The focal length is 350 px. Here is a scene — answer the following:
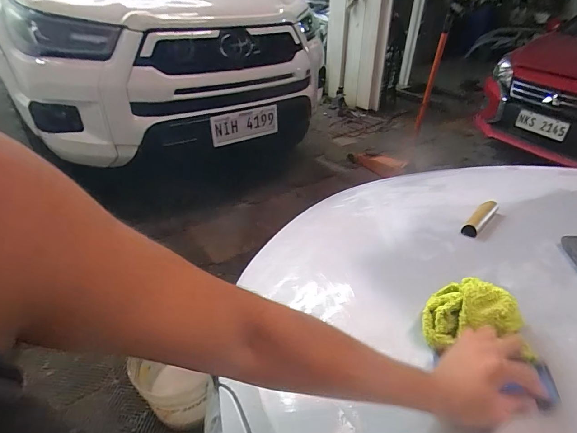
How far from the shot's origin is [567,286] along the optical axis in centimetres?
55.8

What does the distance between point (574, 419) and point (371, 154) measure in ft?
7.778

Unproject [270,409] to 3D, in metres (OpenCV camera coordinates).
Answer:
(-0.025, 0.275, 0.503)

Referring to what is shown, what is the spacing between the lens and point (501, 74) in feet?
7.399

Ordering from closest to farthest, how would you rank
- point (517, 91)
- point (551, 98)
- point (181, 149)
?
point (181, 149), point (551, 98), point (517, 91)

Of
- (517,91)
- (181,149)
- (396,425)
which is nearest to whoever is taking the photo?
(396,425)

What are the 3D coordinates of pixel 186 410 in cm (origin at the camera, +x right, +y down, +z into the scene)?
(-32.9, 63.1, 117.4)

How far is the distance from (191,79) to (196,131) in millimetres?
283

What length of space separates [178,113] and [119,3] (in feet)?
1.419

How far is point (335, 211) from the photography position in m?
1.012

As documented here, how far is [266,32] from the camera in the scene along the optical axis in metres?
1.611

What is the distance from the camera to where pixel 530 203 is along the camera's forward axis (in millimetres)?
811

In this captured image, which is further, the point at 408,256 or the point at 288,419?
the point at 408,256

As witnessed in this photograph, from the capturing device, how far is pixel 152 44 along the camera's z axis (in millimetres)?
1410

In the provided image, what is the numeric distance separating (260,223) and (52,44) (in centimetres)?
138.9

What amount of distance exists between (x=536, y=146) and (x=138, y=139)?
234.5cm

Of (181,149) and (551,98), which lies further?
(551,98)

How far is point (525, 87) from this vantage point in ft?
6.795

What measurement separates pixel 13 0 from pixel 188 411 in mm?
1588

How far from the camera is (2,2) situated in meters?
1.404

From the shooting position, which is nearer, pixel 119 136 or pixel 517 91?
pixel 119 136

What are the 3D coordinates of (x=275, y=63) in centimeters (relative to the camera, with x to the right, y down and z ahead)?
(-5.9, -73.6, 170.9)

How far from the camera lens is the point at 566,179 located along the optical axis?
2.943 ft
